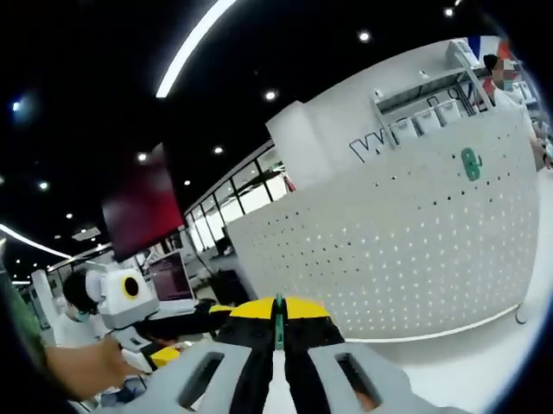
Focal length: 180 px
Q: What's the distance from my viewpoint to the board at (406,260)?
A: 0.23 m
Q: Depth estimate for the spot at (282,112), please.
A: 2.61 m
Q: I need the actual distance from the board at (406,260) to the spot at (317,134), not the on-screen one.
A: 2.63 m
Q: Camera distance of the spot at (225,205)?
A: 5.09 m
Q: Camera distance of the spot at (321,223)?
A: 0.31 m
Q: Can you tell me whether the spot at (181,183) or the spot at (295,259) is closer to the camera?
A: The spot at (295,259)
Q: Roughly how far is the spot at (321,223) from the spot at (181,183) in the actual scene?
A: 5.26 m
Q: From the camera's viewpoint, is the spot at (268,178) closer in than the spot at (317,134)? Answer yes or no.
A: No
